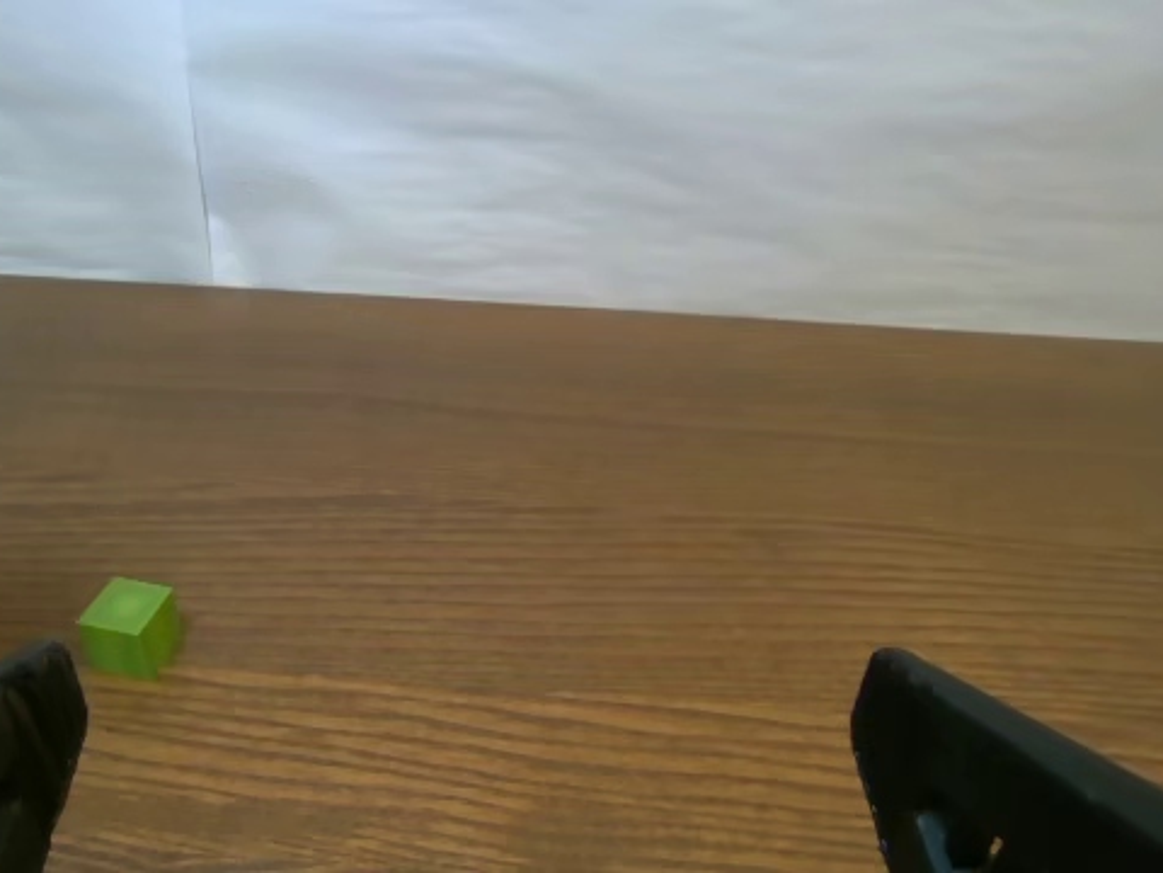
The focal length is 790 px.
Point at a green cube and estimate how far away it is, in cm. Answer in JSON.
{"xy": [132, 626], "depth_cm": 29.7}
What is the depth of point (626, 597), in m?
0.360
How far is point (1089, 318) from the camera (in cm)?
61.0
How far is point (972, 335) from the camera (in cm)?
62.0
